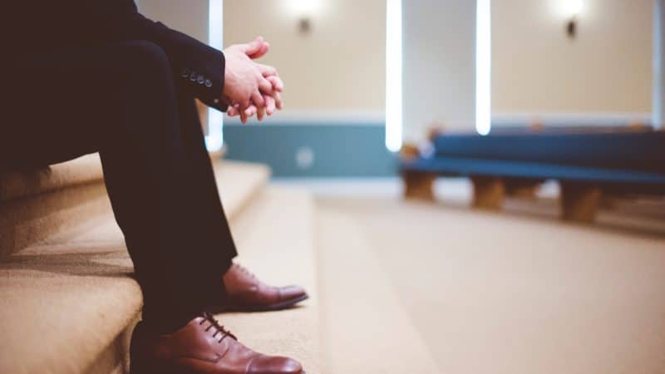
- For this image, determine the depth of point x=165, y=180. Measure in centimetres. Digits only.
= 103.3
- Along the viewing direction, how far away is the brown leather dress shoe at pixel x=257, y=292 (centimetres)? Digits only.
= 139.8
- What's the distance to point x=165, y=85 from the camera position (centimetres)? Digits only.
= 104.9
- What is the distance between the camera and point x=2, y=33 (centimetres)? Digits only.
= 102.8
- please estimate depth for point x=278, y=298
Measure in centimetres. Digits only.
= 141.3
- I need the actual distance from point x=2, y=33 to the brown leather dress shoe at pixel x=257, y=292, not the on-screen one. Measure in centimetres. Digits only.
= 65.9
